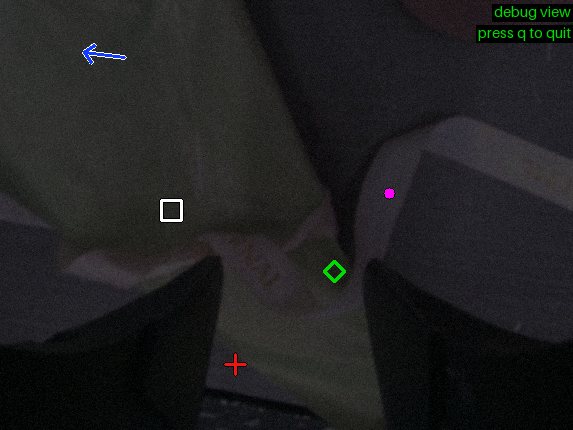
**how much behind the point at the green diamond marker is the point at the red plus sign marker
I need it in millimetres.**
90 millimetres.

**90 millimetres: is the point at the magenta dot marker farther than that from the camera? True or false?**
True.

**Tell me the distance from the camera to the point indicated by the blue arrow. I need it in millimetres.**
194 millimetres.

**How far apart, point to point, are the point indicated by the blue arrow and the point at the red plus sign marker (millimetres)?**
231 millimetres.

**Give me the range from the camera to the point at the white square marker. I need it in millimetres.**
221 millimetres.

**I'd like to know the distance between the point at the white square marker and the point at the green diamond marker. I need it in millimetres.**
98 millimetres.

